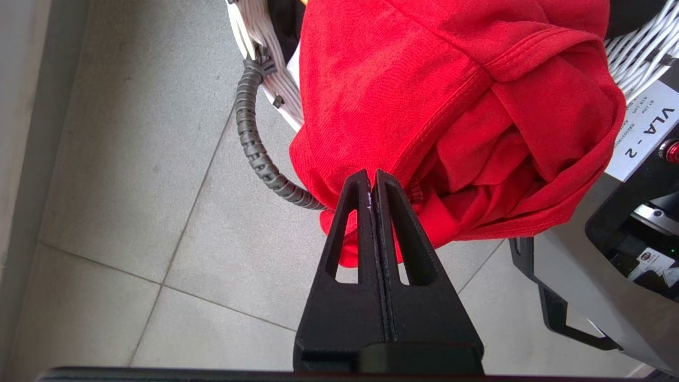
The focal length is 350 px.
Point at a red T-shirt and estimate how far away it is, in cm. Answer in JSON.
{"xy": [424, 100], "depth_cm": 17.5}
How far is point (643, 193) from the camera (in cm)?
42.6
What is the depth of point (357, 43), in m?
0.186
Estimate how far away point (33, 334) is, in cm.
71.3
